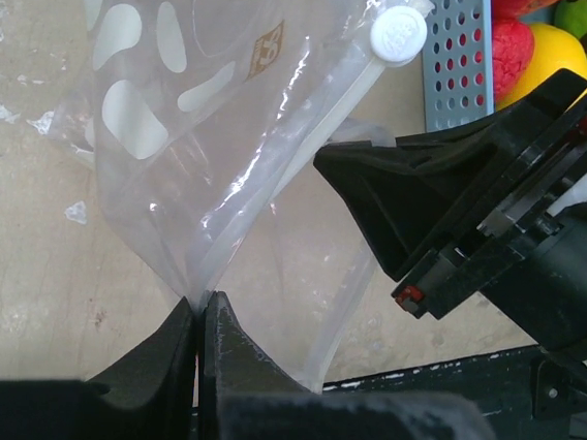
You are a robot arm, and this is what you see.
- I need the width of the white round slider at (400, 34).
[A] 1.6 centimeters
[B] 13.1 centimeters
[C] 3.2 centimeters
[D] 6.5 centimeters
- A
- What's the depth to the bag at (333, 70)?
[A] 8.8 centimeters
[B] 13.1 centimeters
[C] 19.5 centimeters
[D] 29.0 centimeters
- B
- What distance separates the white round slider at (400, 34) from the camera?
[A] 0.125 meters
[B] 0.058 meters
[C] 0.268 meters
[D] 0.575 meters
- A
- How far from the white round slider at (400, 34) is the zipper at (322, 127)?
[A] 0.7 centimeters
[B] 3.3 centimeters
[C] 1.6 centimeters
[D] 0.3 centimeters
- B
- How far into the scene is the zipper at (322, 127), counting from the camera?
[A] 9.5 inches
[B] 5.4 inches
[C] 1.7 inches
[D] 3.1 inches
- B
